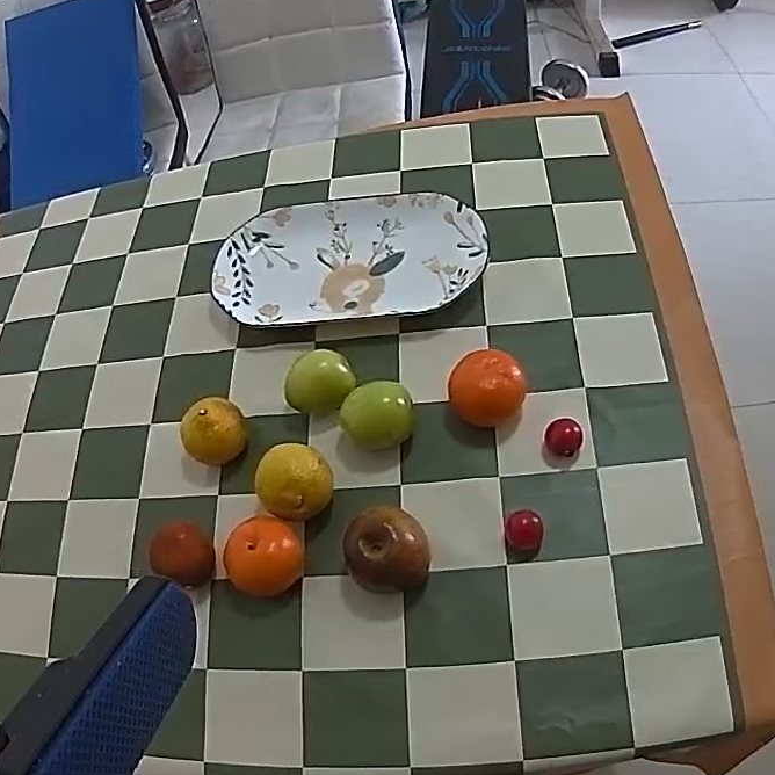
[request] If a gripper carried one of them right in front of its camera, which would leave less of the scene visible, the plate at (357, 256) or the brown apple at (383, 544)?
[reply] the plate
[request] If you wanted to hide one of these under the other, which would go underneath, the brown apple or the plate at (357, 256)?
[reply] the brown apple
